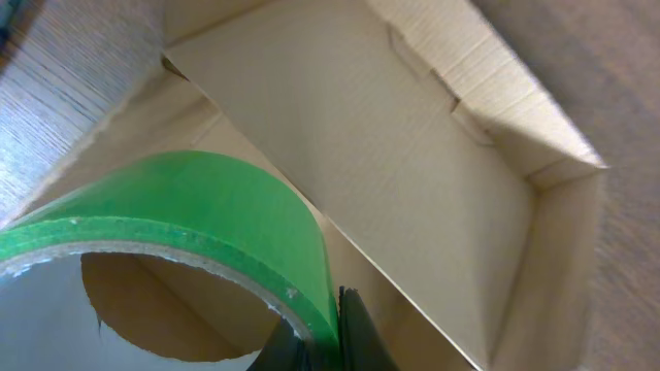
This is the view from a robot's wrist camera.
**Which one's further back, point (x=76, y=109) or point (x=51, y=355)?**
Point (x=76, y=109).

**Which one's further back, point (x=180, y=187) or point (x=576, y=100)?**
Point (x=576, y=100).

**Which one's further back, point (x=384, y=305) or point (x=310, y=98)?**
Point (x=384, y=305).

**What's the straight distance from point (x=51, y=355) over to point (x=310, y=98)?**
13.1 centimeters.

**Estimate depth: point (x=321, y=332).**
7.1 centimeters.

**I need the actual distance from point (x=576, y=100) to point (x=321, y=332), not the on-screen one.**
26.0 centimeters.

